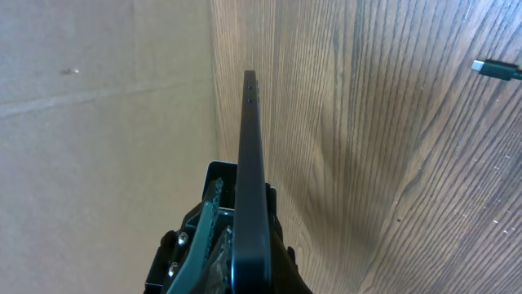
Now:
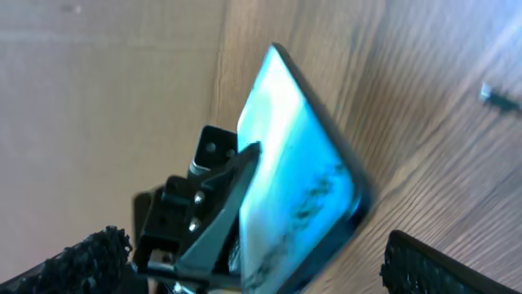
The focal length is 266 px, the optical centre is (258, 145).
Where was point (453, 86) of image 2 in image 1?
[444, 64]
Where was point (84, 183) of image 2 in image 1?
[110, 230]
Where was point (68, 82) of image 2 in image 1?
[79, 138]
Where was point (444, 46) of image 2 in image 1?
[424, 27]
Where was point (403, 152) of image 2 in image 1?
[410, 141]
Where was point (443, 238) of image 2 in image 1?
[476, 224]
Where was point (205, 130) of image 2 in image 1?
moved
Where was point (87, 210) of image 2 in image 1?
[118, 256]
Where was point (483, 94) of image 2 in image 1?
[476, 65]
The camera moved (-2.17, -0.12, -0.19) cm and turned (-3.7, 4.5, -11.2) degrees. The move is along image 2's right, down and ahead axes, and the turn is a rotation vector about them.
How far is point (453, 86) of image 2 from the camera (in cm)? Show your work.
Match in image 1: (444, 64)
Lens distortion: small
Corrected for the turn = (444, 64) rotated by (3.7, -4.5, 11.2) degrees = (430, 84)
Disparity in x = 430 - 453 = -23 px
Pixels from centre = 430 - 258 = 172 px
Depth = (focal length * move right - pixels from centre * move ahead) / disparity = (266 * (-2.17) - 172 * (-0.19)) / (-23) = (-577.22 - (-32.68)) / (-23) = -544.54 / (-23) = 23.7 cm
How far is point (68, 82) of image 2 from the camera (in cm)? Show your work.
Match in image 1: (79, 138)
Lens distortion: small
Corrected for the turn = (79, 138) rotated by (3.7, -4.5, 11.2) degrees = (52, 81)
Disparity in x = 52 - 68 = -16 px
Pixels from centre = 52 - 258 = -206 px
Depth = (focal length * move right - pixels from centre * move ahead) / disparity = (266 * (-2.17) - (-206) * (-0.19)) / (-16) = (-577.22 - 39.14) / (-16) = -616.36 / (-16) = 38.5 cm
